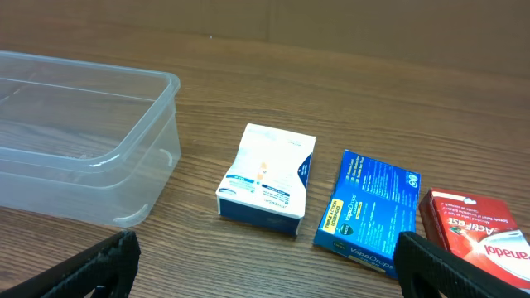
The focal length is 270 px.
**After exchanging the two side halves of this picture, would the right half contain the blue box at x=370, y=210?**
no

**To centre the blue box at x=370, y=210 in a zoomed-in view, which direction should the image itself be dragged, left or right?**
left

